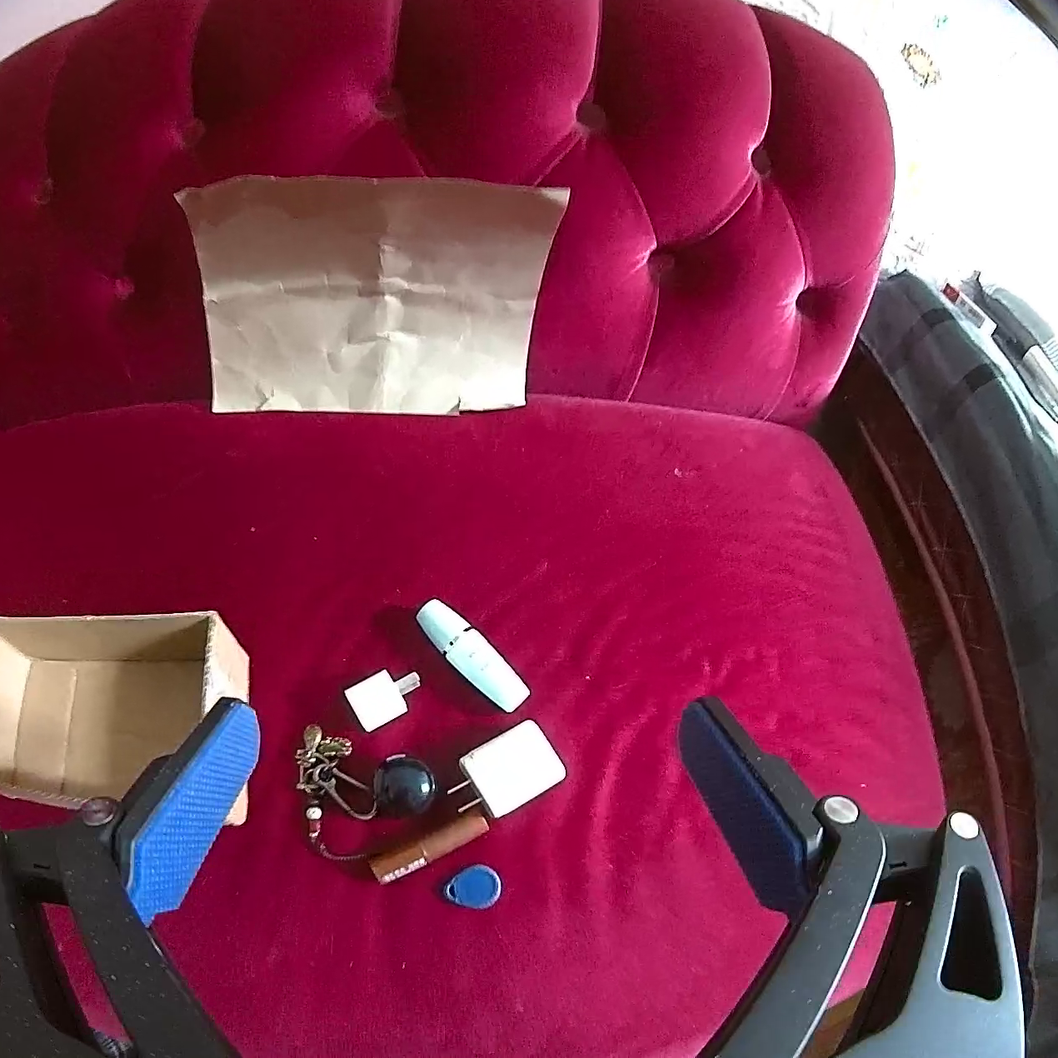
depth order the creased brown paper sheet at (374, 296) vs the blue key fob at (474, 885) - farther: creased brown paper sheet
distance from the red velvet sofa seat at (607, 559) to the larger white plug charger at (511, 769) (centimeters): 18.0
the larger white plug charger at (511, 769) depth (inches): 11.0
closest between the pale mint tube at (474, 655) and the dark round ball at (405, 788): dark round ball
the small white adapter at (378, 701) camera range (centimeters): 29.6
